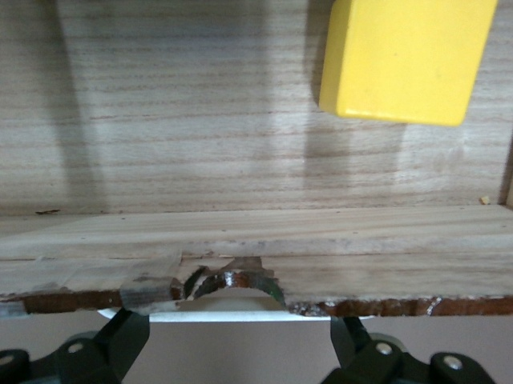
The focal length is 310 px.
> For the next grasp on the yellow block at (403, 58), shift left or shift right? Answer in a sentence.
With the gripper as reference, the yellow block at (403, 58) sits to the right.
